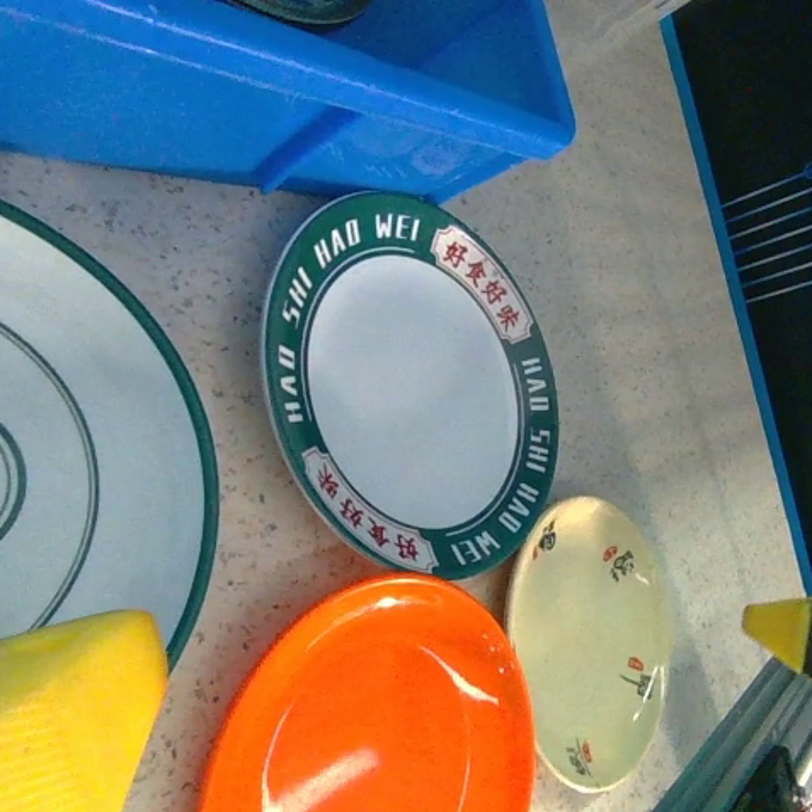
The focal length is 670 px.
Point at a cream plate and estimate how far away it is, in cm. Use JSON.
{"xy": [588, 611], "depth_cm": 38.7}
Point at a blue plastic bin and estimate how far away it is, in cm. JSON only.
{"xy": [424, 97], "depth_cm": 21.2}
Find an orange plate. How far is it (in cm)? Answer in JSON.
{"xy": [387, 705], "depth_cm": 26.6}
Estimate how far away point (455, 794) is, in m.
0.283
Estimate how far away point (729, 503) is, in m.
0.570
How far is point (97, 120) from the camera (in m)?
0.198
